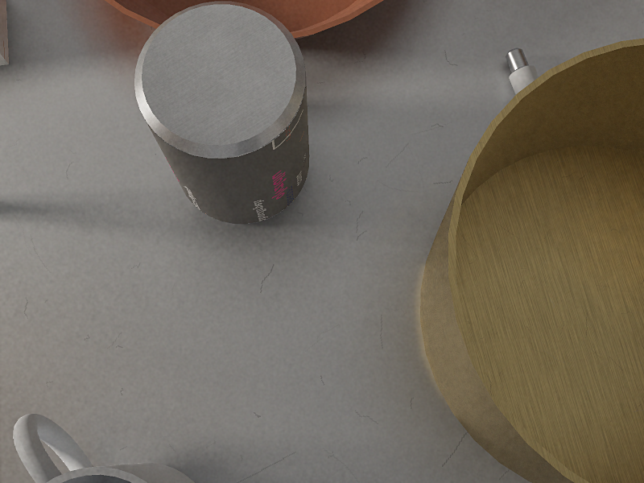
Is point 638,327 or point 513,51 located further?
point 513,51

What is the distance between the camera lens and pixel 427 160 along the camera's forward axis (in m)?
0.442

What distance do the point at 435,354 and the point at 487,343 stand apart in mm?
44

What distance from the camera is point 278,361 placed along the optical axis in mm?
414

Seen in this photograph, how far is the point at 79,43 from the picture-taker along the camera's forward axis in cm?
46.1

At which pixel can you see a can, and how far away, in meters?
(228, 109), 0.331 meters

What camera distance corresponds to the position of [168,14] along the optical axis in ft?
1.513

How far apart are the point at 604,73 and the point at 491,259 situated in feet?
0.379

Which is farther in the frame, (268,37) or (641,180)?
(641,180)

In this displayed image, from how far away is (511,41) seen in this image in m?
0.461

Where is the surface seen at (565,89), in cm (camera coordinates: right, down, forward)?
(11.1, -6.9, 35.8)

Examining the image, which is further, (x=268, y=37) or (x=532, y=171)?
(x=532, y=171)

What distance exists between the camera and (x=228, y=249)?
1.409 feet

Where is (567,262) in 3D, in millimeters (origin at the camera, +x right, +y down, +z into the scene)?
(132, 11, 423)

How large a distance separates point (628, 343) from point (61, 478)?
28.5 centimetres

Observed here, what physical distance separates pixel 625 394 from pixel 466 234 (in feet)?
0.380

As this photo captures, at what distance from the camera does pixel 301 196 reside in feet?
1.434

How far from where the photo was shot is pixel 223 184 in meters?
0.364
